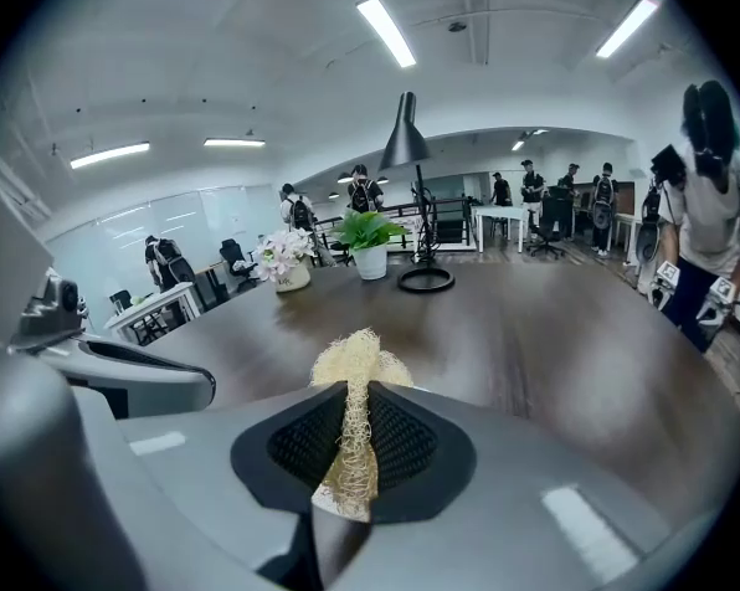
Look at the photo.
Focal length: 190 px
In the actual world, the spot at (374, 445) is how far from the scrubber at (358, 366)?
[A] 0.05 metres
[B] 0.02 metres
A
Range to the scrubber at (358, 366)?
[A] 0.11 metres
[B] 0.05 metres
A
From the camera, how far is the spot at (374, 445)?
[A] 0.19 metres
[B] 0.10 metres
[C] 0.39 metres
B
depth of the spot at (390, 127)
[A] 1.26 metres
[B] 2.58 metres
B
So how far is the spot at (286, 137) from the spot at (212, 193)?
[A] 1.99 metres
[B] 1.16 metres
A
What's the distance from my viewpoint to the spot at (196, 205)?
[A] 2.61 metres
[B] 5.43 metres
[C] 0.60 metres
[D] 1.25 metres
A
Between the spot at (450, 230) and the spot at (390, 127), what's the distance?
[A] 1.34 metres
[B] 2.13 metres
B
